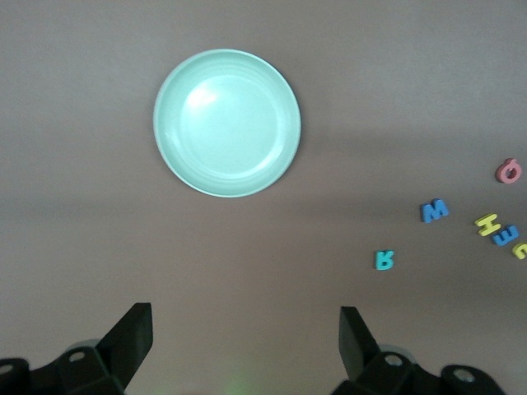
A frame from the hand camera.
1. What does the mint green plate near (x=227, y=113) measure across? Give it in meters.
~0.200 meters.
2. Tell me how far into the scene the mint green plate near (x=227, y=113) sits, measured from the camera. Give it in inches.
~17.9 inches.
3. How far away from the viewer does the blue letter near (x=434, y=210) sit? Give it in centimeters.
~51.0 centimeters.
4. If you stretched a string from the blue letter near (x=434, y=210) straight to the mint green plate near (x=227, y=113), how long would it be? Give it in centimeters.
~35.9 centimeters.
